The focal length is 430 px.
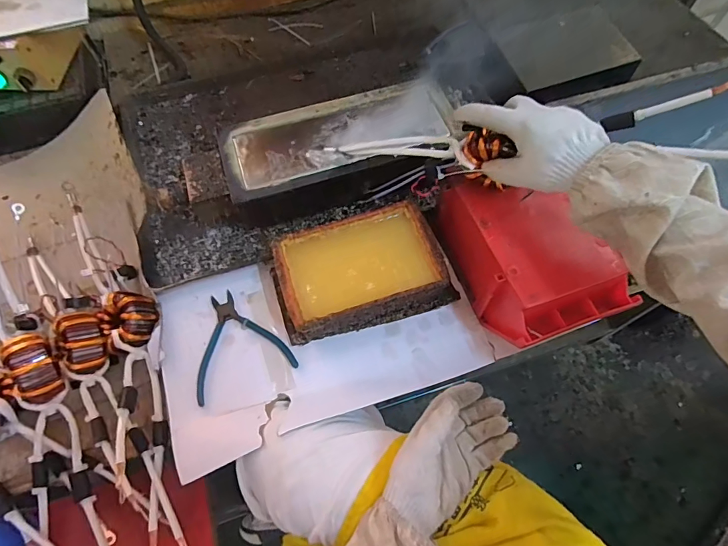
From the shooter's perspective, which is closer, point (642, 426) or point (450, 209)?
point (450, 209)

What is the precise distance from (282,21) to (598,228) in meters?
0.760

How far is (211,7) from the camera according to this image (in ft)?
2.877

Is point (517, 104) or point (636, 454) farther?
point (636, 454)

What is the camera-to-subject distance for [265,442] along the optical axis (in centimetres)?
47.8

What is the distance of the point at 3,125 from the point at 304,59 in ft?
1.714

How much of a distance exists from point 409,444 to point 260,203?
386 mm

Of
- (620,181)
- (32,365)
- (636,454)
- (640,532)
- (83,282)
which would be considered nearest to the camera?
(620,181)

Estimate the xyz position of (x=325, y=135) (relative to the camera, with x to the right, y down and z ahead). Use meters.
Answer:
(-0.054, -0.193, 0.601)

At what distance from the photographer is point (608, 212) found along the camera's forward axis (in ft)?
1.254

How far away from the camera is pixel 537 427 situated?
1222 mm

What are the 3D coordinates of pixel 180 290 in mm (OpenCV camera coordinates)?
(-251, 23, 587)

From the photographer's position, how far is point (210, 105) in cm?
75.8

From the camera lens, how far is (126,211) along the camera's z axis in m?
0.626

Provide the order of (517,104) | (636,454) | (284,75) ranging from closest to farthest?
(517,104) → (284,75) → (636,454)

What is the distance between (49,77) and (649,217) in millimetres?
867

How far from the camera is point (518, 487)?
45.7cm

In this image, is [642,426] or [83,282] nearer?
[83,282]

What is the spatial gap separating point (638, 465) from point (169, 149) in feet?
4.680

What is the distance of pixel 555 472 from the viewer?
3.863ft

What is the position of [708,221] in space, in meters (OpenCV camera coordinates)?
(0.276, -0.041, 0.342)

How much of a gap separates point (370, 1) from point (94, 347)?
83.9 centimetres

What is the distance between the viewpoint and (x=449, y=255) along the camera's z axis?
0.609m
